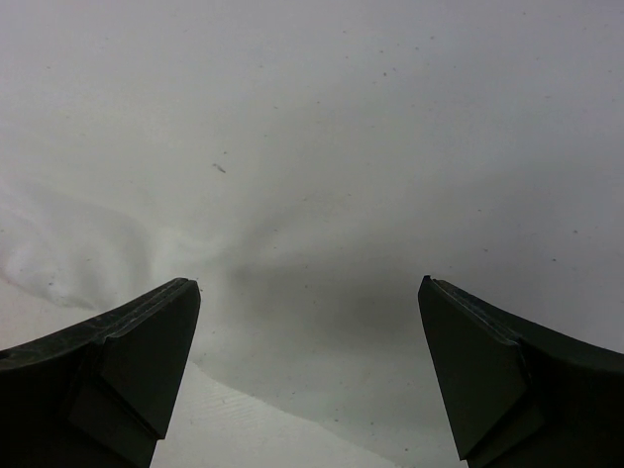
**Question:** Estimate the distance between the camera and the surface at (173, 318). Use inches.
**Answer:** Roughly 5.0 in.

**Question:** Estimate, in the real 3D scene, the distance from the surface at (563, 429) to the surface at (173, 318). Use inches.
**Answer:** Estimated: 4.2 in.

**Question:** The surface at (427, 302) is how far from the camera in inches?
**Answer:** Around 5.6 in.

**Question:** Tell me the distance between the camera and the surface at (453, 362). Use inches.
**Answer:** 4.7 in or so.

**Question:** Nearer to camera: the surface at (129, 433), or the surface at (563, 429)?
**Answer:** I'd say the surface at (563, 429).

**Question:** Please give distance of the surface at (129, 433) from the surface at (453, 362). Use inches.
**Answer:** I'd say 3.6 in.

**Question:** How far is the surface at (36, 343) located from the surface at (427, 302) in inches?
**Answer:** Straight line: 4.7 in.

